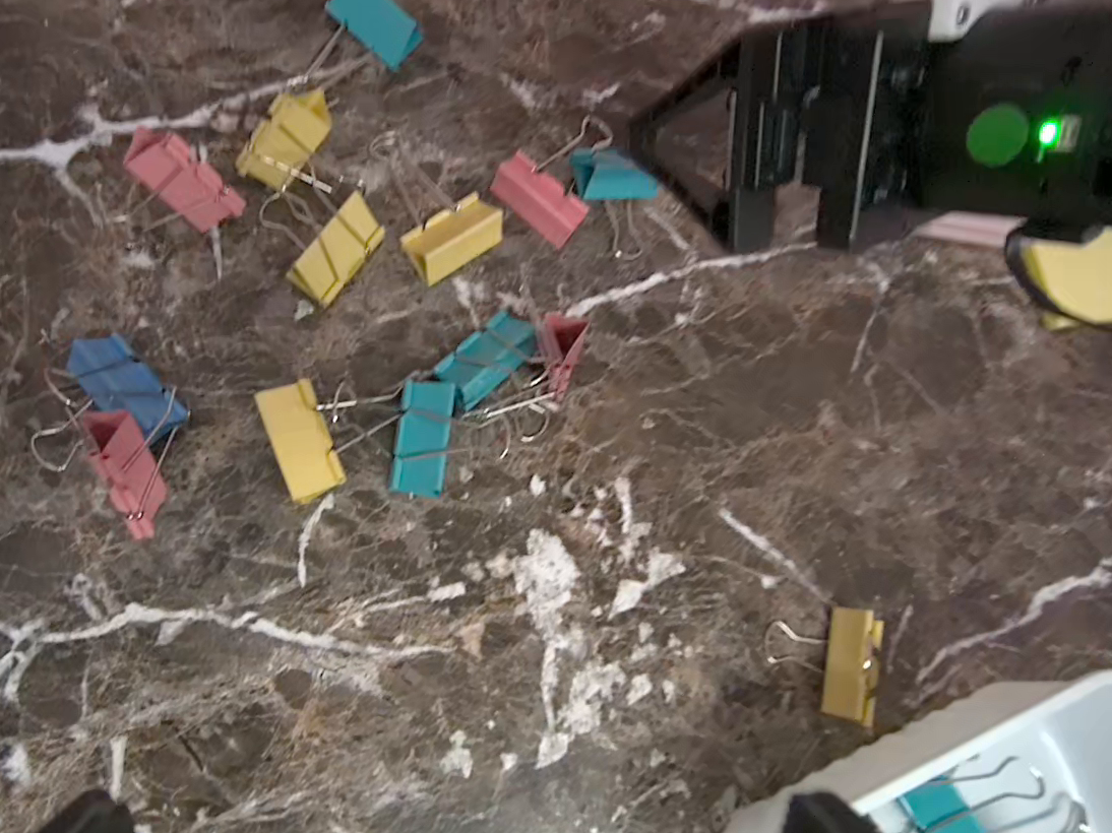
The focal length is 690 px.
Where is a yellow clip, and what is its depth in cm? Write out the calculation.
Position in the image: (460, 232)
Opposite edges: (413, 262), (499, 209)
Apparent span = √((499 − 413)² + (262 − 209)²) = 101 px
Physical span ≈ 5.4 cm
Distance = focal length × physical span ÷ apparent span = 690 × 5.4 ÷ 101 = 36.9 cm
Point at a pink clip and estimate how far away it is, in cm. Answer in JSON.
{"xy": [163, 165], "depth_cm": 30.9}
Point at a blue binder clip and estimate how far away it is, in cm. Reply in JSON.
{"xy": [366, 12], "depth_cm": 38.0}
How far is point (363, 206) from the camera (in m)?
0.349
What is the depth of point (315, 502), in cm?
32.8
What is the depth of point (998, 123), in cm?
19.7
